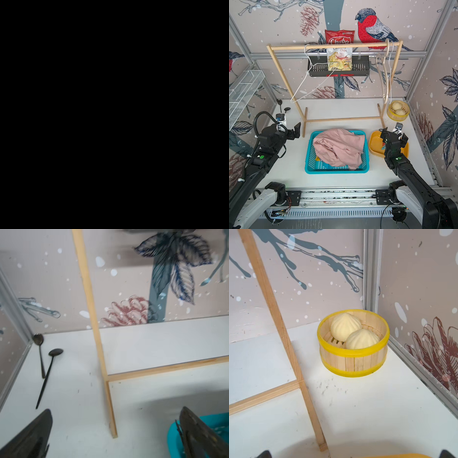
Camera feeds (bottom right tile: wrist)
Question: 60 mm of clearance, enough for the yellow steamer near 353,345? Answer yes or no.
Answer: No

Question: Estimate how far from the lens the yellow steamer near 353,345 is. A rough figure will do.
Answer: Depth: 34 cm.

